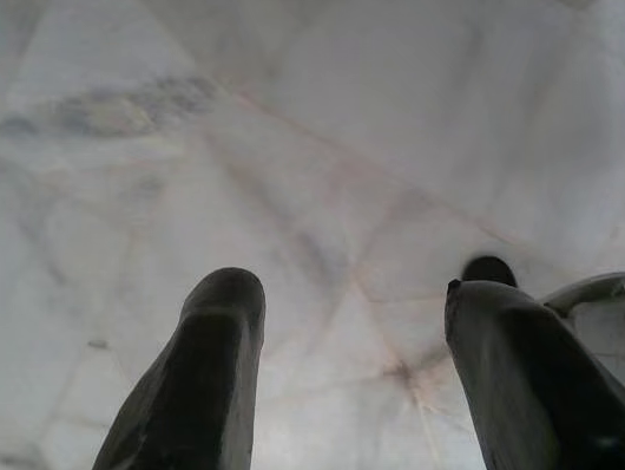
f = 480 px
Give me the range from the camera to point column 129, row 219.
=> 73.4 centimetres
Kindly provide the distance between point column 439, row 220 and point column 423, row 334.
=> 15.6 centimetres
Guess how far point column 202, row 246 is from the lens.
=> 70.8 centimetres
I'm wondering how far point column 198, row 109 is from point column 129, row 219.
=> 19.8 centimetres
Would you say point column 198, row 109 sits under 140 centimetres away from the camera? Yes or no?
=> Yes
